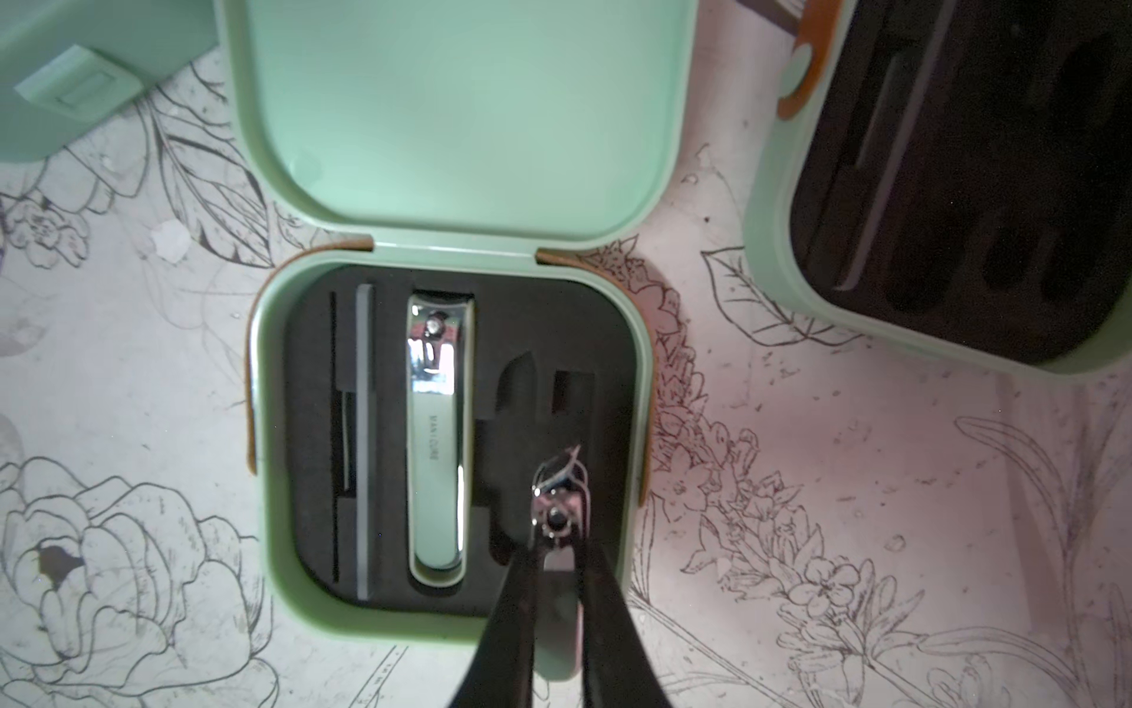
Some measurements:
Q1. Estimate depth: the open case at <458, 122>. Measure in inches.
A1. 3.8 inches

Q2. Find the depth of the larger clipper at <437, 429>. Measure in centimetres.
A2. 11.5 centimetres

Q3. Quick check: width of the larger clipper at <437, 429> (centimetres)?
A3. 1.9 centimetres

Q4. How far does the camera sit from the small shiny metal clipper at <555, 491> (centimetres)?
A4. 9.0 centimetres

